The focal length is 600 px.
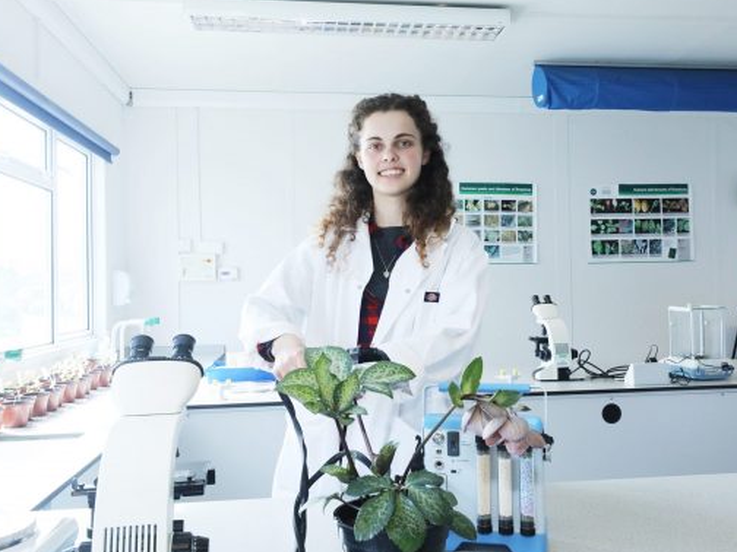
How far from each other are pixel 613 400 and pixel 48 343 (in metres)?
2.98

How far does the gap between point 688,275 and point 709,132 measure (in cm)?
125

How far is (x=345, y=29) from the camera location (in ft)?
11.2

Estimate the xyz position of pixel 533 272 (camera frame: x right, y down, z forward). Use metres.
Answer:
(1.38, -0.03, 4.94)

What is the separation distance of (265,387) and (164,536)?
2133mm

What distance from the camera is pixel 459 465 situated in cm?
98

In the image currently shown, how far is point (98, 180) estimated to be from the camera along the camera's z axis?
4234 mm

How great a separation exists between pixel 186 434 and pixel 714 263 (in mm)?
4538

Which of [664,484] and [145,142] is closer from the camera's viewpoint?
[664,484]

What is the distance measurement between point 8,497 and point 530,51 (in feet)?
12.2

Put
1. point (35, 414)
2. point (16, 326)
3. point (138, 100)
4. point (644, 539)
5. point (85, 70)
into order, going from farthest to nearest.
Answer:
1. point (138, 100)
2. point (85, 70)
3. point (16, 326)
4. point (35, 414)
5. point (644, 539)

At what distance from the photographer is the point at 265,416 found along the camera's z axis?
2549mm

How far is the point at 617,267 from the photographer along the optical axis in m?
4.97

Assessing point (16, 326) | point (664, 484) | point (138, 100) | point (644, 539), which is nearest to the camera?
point (644, 539)

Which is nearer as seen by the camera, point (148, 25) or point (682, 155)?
point (148, 25)

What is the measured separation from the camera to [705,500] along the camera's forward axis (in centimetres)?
115

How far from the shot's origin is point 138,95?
15.2 feet

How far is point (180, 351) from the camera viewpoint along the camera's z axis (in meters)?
0.91

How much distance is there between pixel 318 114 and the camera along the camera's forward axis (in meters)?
4.79

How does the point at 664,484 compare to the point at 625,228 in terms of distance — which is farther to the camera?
the point at 625,228

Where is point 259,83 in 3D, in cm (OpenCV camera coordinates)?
(-82, -145, 452)

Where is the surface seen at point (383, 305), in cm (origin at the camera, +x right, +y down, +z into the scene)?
(4, 8, 158)

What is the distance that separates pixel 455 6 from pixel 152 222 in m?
2.79
